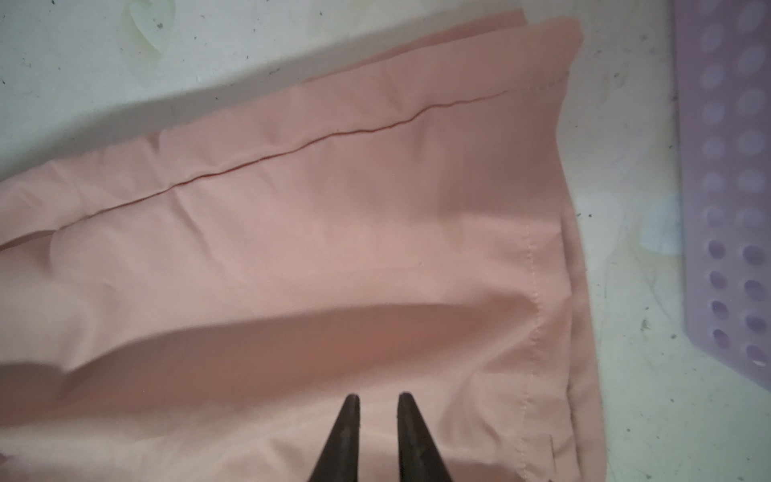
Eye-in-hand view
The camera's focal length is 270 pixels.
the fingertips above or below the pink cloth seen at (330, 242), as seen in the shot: below
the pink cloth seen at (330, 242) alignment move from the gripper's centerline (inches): left by 1.0 / up by 0.9
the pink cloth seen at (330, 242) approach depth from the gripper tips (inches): 3.4
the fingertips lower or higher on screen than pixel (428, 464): higher
